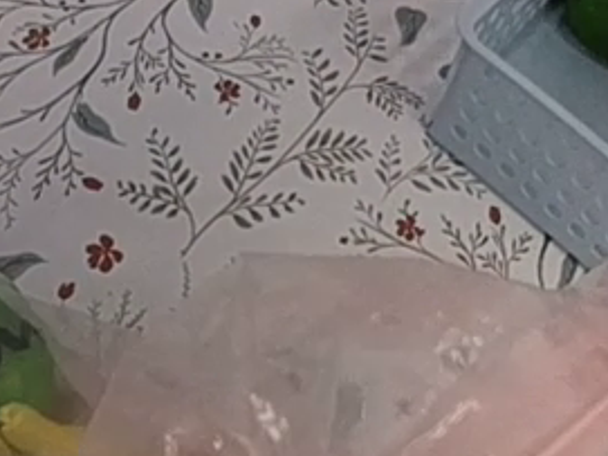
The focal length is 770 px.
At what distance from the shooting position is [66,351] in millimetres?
296

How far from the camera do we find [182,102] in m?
0.374

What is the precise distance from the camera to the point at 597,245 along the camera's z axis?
0.347m

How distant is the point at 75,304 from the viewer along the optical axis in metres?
0.318

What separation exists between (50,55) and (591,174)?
0.270 meters

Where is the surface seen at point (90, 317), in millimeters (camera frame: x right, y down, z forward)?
(-91, 38, 316)

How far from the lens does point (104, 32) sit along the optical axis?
38.7cm

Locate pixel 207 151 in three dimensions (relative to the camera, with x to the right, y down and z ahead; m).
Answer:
(-0.046, -0.037, 0.364)

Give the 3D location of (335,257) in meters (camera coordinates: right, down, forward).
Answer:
(0.014, 0.013, 0.343)

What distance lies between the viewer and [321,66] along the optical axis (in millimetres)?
399

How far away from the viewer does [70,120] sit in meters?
0.360

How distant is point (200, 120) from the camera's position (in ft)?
1.218

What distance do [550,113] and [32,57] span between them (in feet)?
0.837

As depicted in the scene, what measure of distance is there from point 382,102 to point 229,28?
0.091 metres

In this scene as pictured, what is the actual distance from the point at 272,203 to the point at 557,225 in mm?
138

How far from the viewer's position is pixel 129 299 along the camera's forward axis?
0.324 m

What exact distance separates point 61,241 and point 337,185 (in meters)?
0.132

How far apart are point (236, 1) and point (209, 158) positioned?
0.105 metres
